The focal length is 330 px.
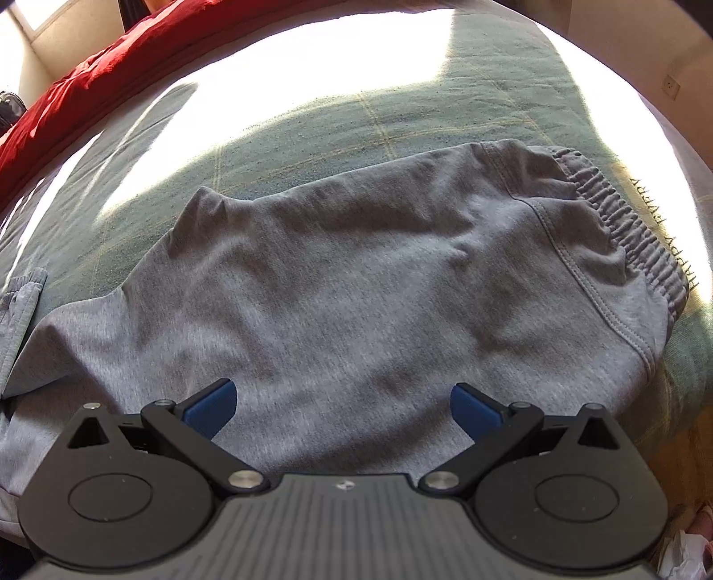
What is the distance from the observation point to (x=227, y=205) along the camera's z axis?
0.240m

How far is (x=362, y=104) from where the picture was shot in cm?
29.3

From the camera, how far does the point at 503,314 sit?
0.562 feet

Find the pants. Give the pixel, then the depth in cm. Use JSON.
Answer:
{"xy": [357, 290], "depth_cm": 20.2}

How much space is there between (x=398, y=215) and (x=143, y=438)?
19.3cm

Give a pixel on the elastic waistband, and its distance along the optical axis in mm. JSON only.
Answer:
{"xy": [624, 223], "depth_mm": 159}

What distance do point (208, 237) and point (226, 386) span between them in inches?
6.24

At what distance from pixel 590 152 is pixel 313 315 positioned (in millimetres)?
300

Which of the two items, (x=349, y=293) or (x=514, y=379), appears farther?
(x=349, y=293)

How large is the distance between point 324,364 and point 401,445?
0.207 feet

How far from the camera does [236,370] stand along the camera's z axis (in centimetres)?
19.9

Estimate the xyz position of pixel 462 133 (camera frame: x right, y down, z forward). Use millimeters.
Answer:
(105, -155, 254)

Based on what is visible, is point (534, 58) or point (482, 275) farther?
point (534, 58)

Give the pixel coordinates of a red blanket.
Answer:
(89,76)

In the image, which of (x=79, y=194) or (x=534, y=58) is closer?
(x=534, y=58)

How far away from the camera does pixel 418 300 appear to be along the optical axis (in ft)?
0.613

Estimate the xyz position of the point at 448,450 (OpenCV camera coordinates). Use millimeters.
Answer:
(54, 74, 155)

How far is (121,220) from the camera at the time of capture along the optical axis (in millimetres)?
305

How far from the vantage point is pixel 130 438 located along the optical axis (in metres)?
0.074

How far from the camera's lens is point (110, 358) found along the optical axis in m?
0.227
